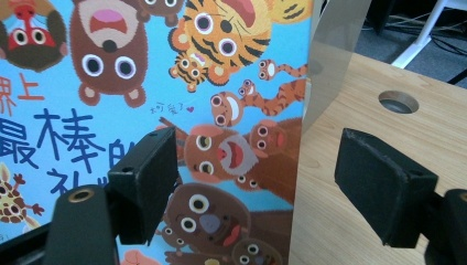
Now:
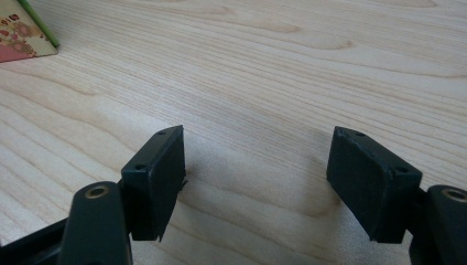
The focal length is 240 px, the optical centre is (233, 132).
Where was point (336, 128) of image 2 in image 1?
on the gripper
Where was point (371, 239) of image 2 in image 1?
on the gripper
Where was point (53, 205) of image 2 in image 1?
out of view
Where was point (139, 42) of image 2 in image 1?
[333, 225]
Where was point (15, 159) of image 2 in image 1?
out of view
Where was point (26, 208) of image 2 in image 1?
out of view
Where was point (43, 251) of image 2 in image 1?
on the gripper
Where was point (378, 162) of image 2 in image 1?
on the gripper
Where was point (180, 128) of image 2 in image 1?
on the gripper
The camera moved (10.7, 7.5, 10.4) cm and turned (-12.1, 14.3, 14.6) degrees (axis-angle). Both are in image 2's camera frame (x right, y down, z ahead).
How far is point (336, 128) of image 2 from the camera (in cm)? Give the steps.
Same point in image 1: it moves with the camera, so can't triangulate
Depth ~ 8.9 cm
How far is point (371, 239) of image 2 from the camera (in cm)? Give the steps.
Same point in image 1: it moves with the camera, so can't triangulate
Depth ~ 6.9 cm
